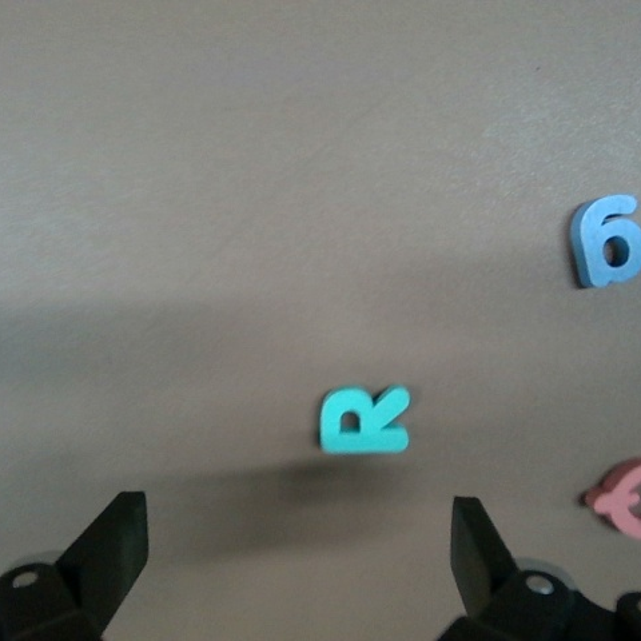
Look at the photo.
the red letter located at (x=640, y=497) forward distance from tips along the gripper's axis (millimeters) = 47
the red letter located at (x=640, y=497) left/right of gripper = right
